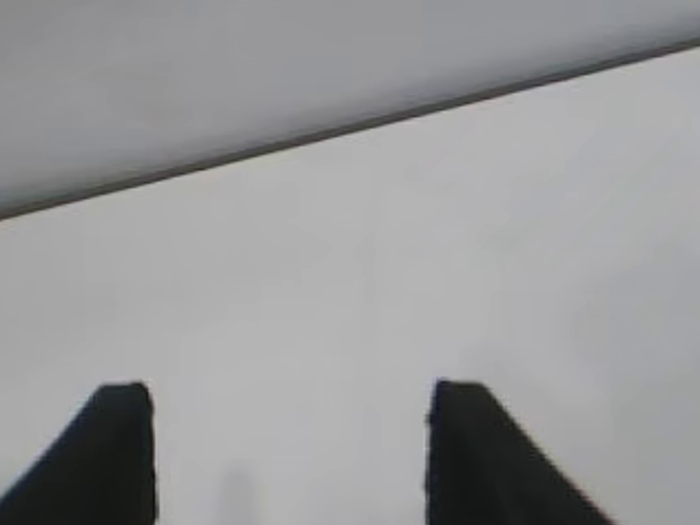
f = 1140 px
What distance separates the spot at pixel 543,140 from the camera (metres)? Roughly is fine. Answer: 0.35 metres.
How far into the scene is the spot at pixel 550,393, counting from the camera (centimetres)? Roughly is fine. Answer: 32 centimetres.
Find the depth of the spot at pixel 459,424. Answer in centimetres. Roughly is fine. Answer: 11 centimetres.
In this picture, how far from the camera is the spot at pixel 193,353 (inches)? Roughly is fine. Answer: 12 inches.
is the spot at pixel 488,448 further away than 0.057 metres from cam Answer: Yes.
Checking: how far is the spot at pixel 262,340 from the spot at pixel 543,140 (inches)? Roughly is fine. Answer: 4 inches.
